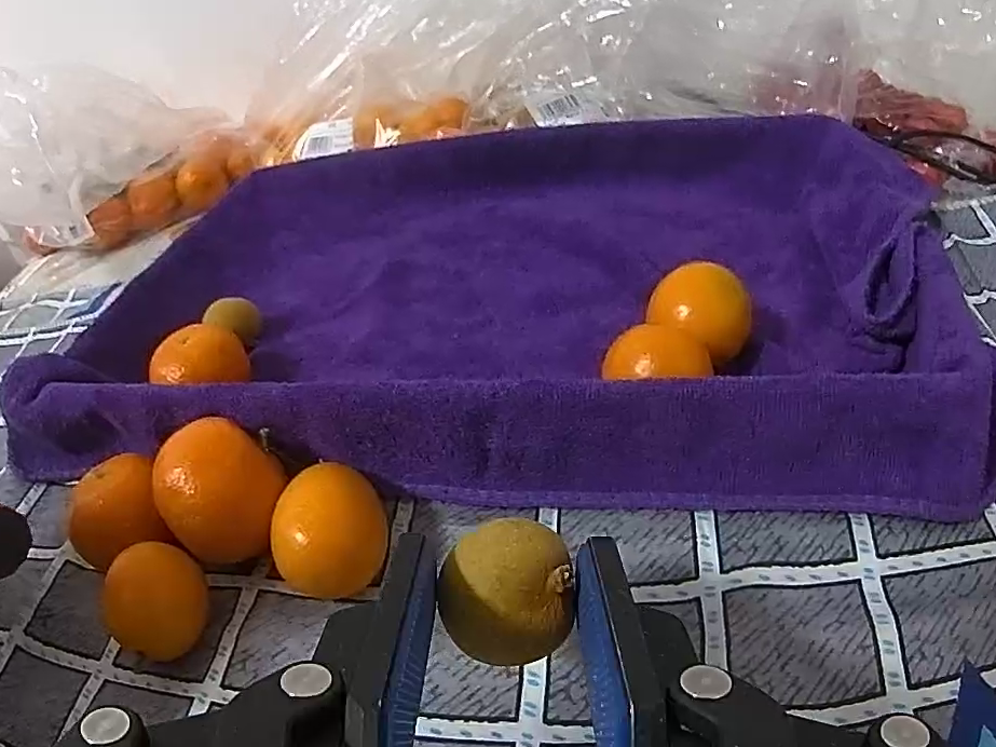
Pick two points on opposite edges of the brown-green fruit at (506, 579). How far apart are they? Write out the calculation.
Real size ≈ 2.7 cm
Opposite edges: (506, 519), (506, 665)
Size in pixels = 665 - 519 = 146 px
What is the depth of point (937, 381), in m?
0.140
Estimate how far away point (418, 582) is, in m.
0.103
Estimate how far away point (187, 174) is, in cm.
43.4
